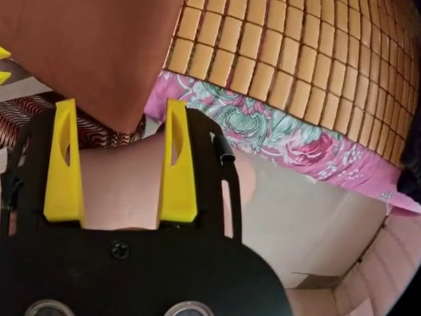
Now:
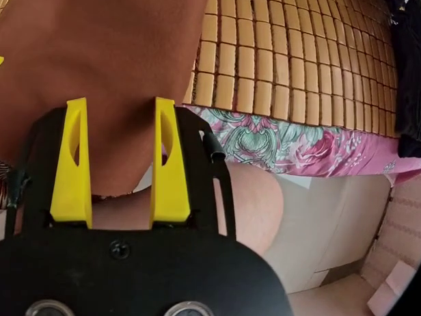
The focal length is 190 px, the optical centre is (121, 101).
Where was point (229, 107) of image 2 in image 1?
[223, 83]
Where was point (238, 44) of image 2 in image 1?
[246, 19]
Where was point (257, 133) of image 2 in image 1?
[248, 116]
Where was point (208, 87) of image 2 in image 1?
[205, 60]
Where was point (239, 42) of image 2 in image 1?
[247, 18]
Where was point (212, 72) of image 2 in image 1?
[211, 45]
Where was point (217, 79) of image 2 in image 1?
[216, 53]
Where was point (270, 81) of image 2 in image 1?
[273, 65]
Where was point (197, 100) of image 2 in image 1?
[192, 71]
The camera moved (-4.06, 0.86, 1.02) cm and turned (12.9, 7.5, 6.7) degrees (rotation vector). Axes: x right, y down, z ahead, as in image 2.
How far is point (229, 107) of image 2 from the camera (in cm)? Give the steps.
Same point in image 1: (223, 83)
Lens distortion: too large to triangulate
Estimated depth ≈ 21.7 cm
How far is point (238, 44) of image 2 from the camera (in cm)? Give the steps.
Same point in image 1: (246, 19)
Lens distortion: too large to triangulate
Estimated depth ≈ 22.4 cm
